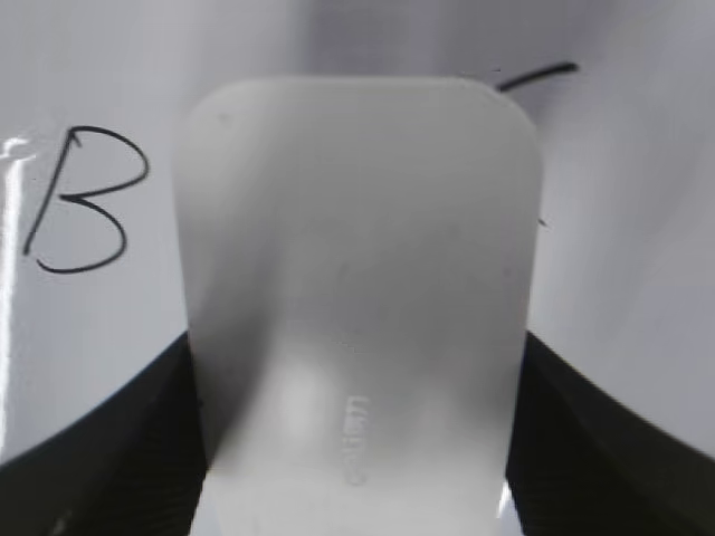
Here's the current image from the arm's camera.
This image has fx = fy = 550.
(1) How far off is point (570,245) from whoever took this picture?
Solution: approximately 18.7 cm
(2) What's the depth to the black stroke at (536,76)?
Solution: approximately 17.0 cm
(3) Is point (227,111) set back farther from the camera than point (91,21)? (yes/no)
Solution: no
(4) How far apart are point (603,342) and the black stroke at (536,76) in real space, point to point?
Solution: approximately 9.8 cm
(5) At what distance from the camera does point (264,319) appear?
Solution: approximately 10.0 cm
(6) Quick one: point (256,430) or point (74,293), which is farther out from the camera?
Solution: point (74,293)
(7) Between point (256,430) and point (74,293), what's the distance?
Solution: approximately 13.0 cm
